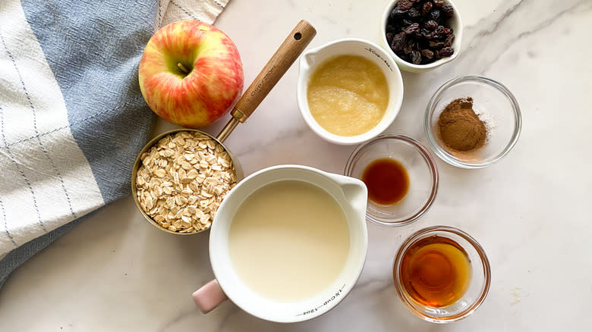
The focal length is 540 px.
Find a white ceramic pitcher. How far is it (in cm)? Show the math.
Position in the image: (256, 302)
Opposite edges: (200, 308), (366, 189)
Size in pixels = √((366 − 200)² + (308 − 189)²) = 204 px
Real size ≈ 14.7 cm
Distance = focal length × real size ÷ size in pixels = 540 × 14.7 ÷ 204 = 38.9 cm
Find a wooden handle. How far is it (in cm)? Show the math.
Position in the image: (274, 70)
Opposite edges: (236, 118), (310, 23)
Size in pixels = √((310 − 236)² + (118 − 23)²) = 120 px
Real size ≈ 9.0 cm
Distance = focal length × real size ÷ size in pixels = 540 × 9.0 ÷ 120 = 40.5 cm
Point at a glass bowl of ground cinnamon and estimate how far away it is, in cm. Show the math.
Position in the image: (472, 121)
Opposite edges: (426, 133), (519, 111)
Size in pixels = √((519 − 426)² + (133 − 111)²) = 96 px
Real size ≈ 7.8 cm
Distance = focal length × real size ÷ size in pixels = 540 × 7.8 ÷ 96 = 43.9 cm
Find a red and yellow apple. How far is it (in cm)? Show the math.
Position in the image: (190, 73)
Opposite edges: (173, 23), (208, 124)
Size in pixels = √((208 − 173)² + (124 − 23)²) = 107 px
Real size ≈ 7.9 cm
Distance = focal length × real size ÷ size in pixels = 540 × 7.9 ÷ 107 = 39.9 cm
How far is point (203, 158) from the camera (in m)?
0.401
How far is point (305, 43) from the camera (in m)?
0.406
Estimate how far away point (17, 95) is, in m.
0.404
